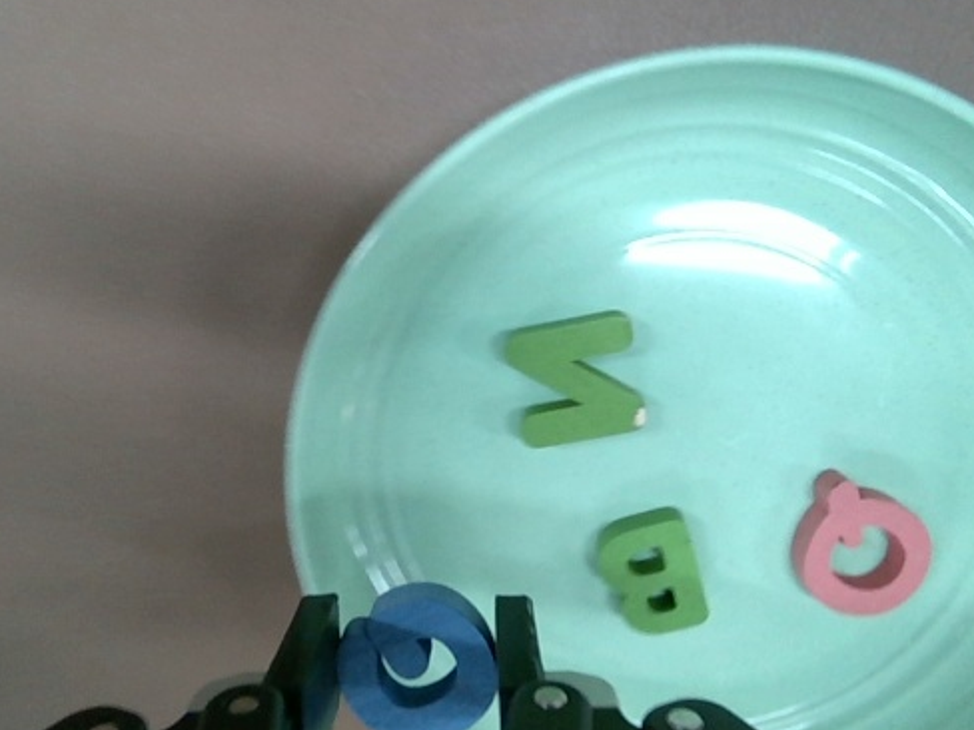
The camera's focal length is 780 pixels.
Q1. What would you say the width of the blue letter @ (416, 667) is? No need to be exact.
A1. about 3 centimetres

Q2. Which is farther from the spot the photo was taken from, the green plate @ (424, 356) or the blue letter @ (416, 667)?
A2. the green plate

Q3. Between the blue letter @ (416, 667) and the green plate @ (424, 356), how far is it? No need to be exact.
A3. about 8 centimetres

